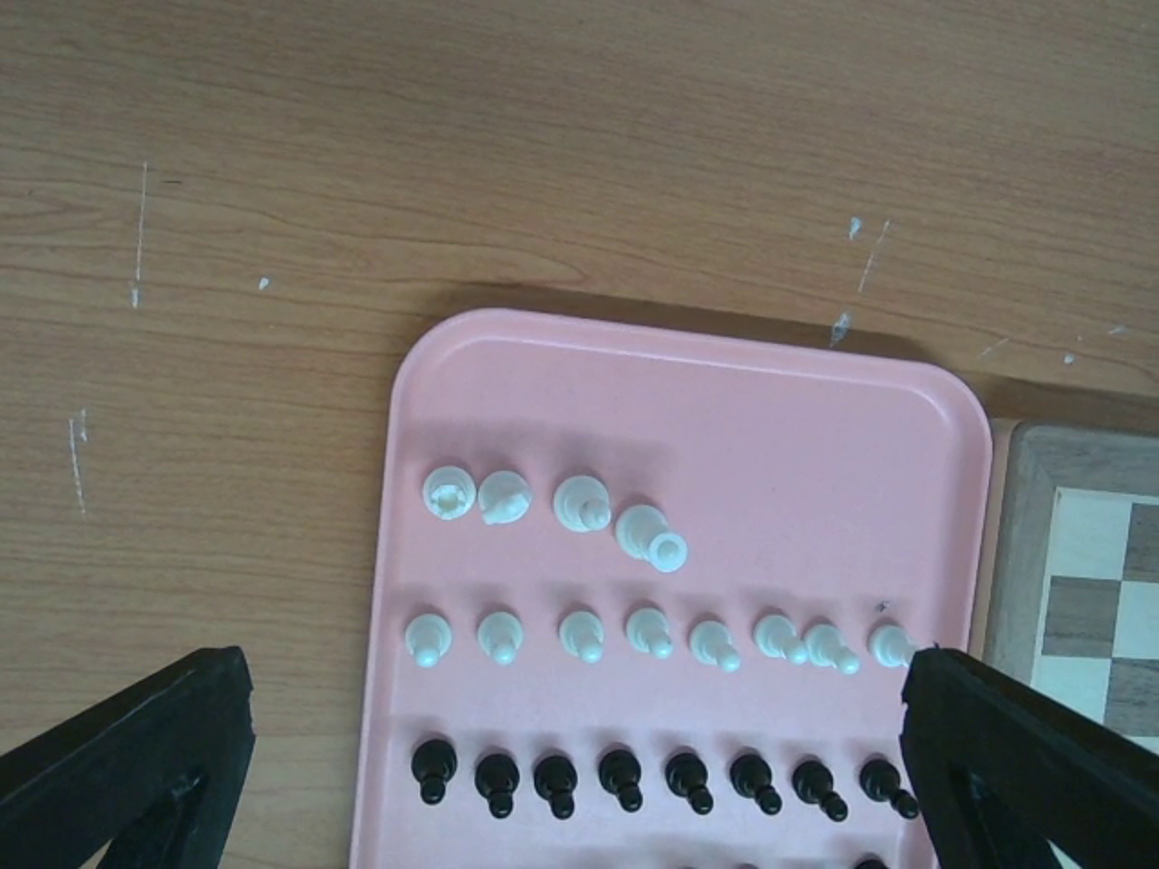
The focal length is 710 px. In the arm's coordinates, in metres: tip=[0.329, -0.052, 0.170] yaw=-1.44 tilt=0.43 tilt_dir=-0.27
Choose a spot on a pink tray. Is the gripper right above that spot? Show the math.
Pink tray: pixel (819, 475)
Spot straight below the gripper: (500, 521)
Error right in the picture ≈ 0.120 m
Error up in the picture ≈ 0.013 m
Picture right, in the arm's axes = (cos(yaw), sin(yaw)) = (cos(-1.44), sin(-1.44)) = (0.130, -0.991)
Picture up, in the arm's axes = (-sin(yaw), cos(yaw)) = (0.991, 0.130)
Move = error right × picture right + error up × picture up = 0.120 × (0.130, -0.991) + 0.013 × (0.991, 0.130) = (0.028, -0.117) m
Goal = tip + move = (0.329, -0.052) + (0.028, -0.117) = (0.357, -0.169) m
Length of the move = √(0.028² + (-0.117)²) = 0.120 m
Lined up (within 0.02 m)? 0.120 ≥ 0.02, so no
